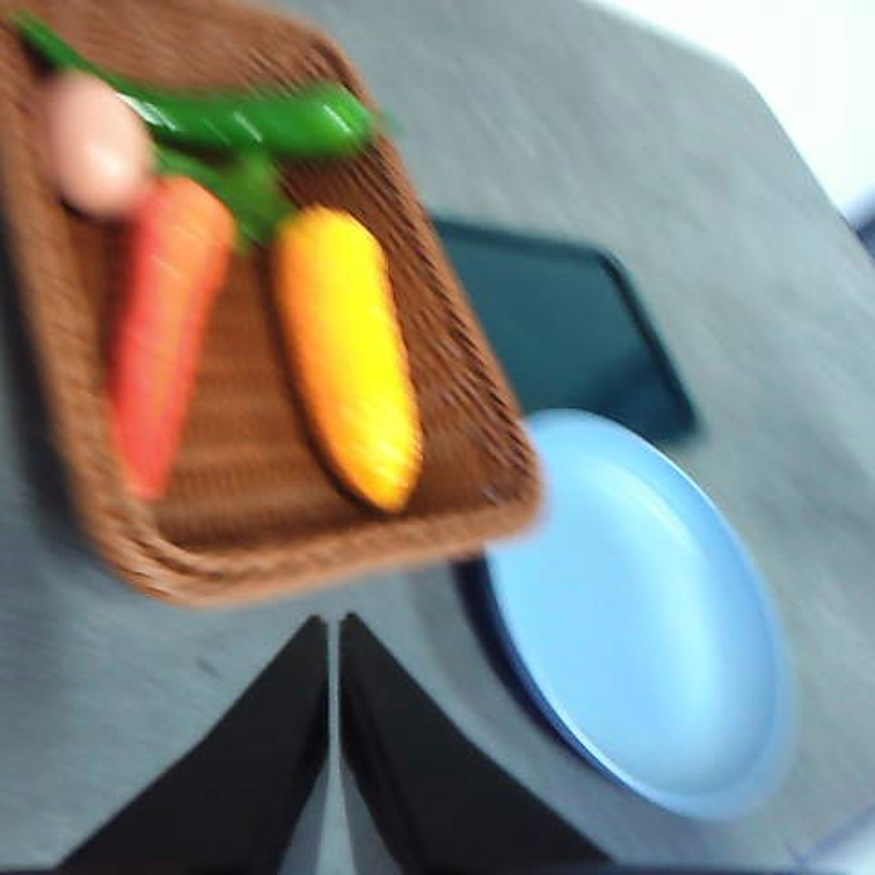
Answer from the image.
Give me the range from the camera to the carrot located at (166, 329). No need to be exact.
=> It's about 12 inches away.
Which way should I jog the tool to line it up with the carrot located at (166, 329), left or right?
=> The carrot located at (166, 329)? left.
